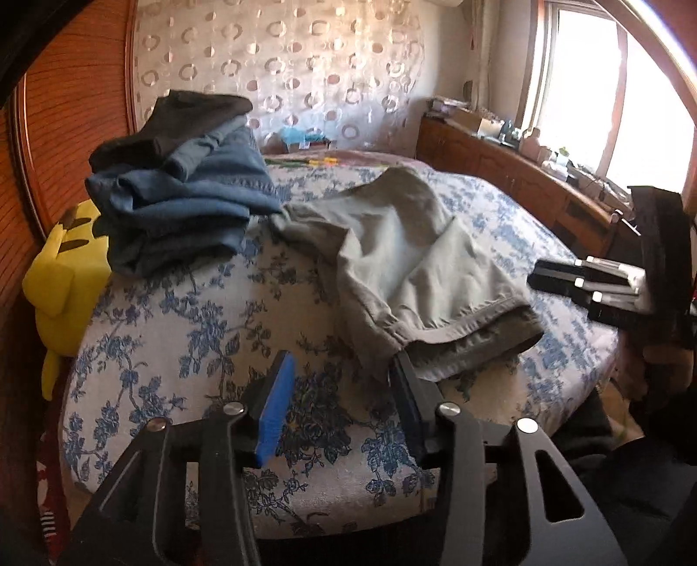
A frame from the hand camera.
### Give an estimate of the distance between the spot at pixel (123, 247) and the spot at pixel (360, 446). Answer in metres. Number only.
0.251

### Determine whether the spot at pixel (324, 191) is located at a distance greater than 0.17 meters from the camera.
yes

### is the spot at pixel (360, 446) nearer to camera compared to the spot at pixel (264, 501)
no

